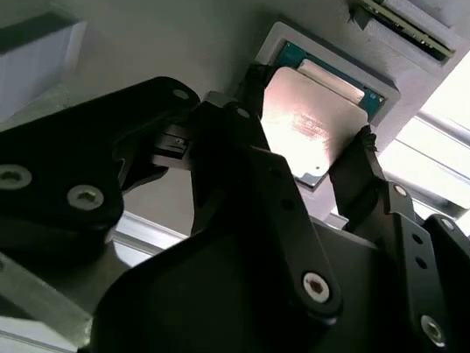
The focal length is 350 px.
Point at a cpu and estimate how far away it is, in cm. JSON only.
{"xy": [305, 121], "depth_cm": 14.2}
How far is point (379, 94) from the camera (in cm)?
13.9
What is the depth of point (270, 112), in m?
0.14
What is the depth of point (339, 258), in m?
0.08
